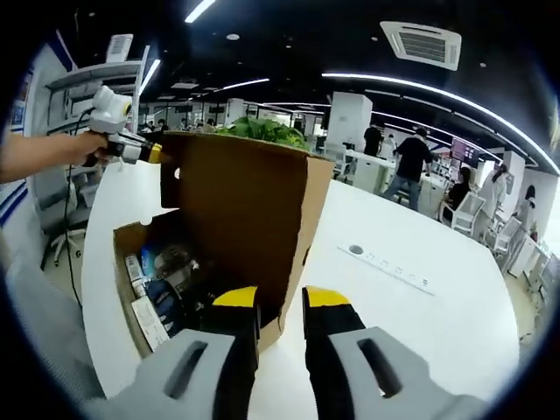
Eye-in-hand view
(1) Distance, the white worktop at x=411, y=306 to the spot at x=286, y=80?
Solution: 227.5 inches
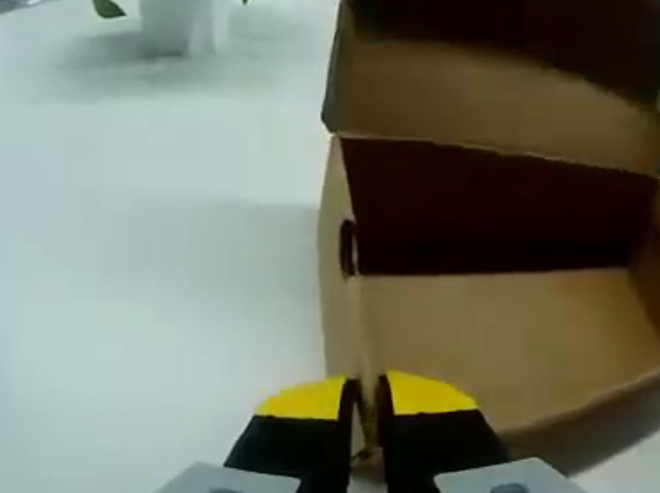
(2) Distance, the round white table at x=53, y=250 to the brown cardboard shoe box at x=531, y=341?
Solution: 13.4 inches
